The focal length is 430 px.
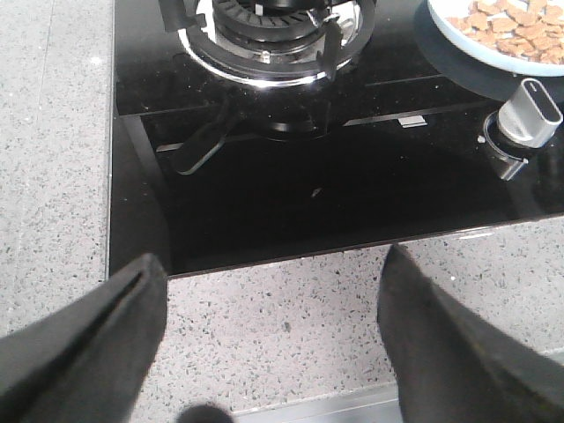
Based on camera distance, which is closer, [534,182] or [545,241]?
[545,241]

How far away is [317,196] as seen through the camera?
12.33 inches

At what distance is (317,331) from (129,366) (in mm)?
189

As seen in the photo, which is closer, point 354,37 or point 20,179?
point 20,179

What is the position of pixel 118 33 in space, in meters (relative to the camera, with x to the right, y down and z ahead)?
(-0.152, -0.148, 0.405)

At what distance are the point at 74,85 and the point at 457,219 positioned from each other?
0.327 meters

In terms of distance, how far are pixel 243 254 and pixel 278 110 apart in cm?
13.0

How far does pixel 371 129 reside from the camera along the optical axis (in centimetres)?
34.7

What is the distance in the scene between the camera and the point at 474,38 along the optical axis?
391 millimetres

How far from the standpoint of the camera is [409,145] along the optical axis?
339mm

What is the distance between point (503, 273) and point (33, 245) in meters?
0.314

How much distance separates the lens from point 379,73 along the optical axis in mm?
380

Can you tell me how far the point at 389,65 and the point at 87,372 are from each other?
367 millimetres

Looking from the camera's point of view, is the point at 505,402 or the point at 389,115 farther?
the point at 389,115

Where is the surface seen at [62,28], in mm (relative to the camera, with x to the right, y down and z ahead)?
(-208, -154, 410)

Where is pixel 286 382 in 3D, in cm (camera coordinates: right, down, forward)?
(0.2, 11.0, 25.0)

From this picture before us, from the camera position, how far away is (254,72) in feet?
1.182

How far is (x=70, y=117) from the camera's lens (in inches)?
13.91

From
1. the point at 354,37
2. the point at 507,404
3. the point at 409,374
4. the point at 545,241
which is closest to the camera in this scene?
the point at 507,404

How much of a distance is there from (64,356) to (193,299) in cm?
21.3

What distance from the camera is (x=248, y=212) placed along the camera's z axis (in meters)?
0.306

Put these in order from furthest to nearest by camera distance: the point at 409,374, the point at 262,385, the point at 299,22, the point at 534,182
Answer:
the point at 299,22 → the point at 534,182 → the point at 262,385 → the point at 409,374

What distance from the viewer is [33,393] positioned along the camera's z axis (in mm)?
60
